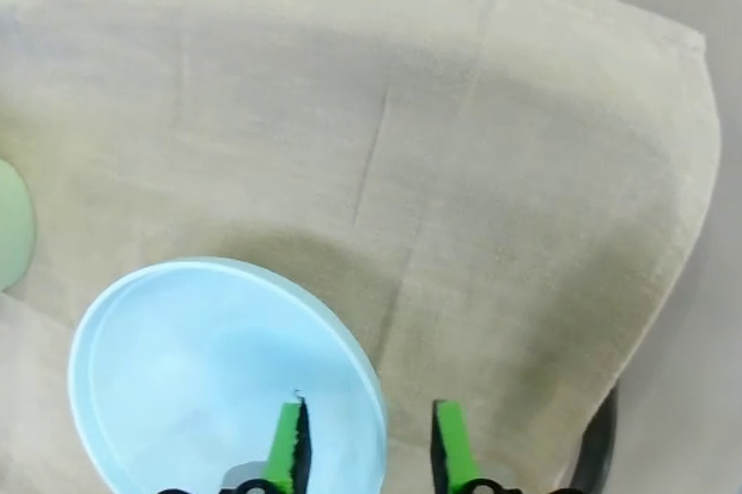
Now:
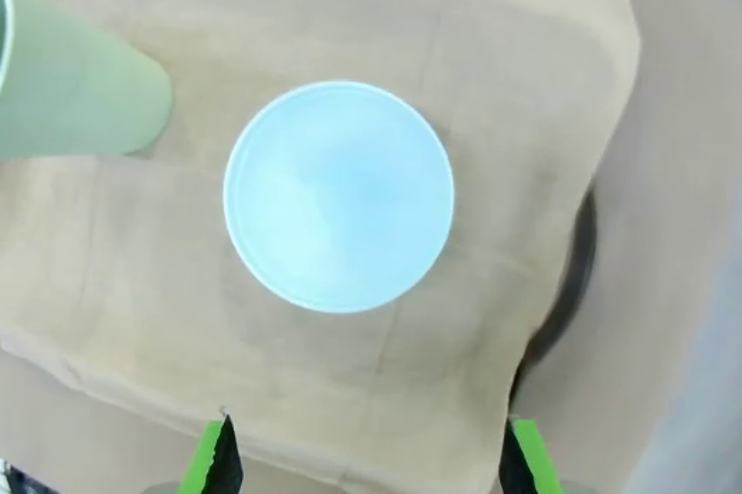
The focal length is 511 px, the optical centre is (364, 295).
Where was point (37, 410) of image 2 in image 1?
out of view
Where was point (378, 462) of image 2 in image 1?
out of view
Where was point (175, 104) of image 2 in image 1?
[37, 226]
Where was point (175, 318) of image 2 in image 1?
[78, 483]
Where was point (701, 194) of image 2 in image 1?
out of view
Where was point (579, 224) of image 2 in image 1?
[591, 438]
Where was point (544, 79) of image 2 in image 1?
[562, 206]
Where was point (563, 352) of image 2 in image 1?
out of view
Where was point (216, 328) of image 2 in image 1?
out of view
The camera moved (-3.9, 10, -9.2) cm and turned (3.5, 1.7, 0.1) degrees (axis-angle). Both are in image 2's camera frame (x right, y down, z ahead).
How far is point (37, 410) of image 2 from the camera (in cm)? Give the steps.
Match in image 1: out of view, so can't triangulate
Depth by eye ≈ 36.2 cm
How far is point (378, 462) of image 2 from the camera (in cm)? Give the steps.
Match in image 1: out of view, so can't triangulate
Depth by eye ≈ 30.8 cm
